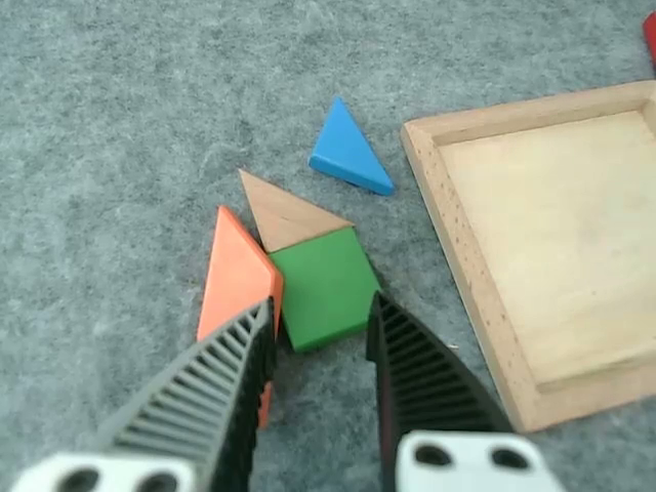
(1) Camera distance of the green wooden square at pixel [323, 287] (centimeters)? Return JSON.
Solution: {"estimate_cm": 15.4}
(2) The surface at [241, 161] and the plain tan wooden triangle at pixel [288, 215]: which of them is farther from the lens? Return JSON.
Solution: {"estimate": "surface at [241, 161]"}
(3) I'd like the distance from the camera to the orange wooden parallelogram at pixel [234, 283]. (in centimeters) Return JSON.
Solution: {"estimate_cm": 15.1}
(4) What is the depth value of the light blue wooden triangle at pixel [347, 154] (centimeters)? Return JSON.
Solution: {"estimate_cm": 17.2}
(5) depth check: the surface at [37, 403] vs the surface at [241, 202], which is farther
Return JSON.
Solution: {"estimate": "surface at [241, 202]"}
(6) Is the surface at [276, 455] located more distant from the camera compared to the surface at [452, 128]? Return JSON.
Solution: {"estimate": false}
